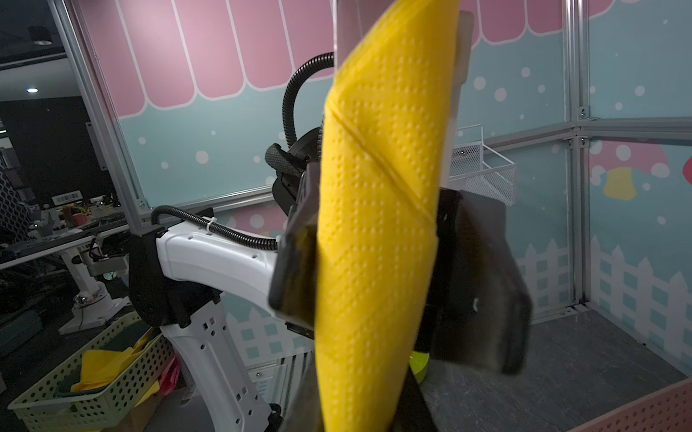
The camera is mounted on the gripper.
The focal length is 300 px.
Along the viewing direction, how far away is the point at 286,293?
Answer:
6.2cm
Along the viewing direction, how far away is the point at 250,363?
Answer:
80.8cm
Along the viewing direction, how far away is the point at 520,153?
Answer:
68.3cm
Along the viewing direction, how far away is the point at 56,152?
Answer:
71.1cm
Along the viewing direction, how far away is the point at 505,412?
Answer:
54.6cm
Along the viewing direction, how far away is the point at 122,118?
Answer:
63.4cm
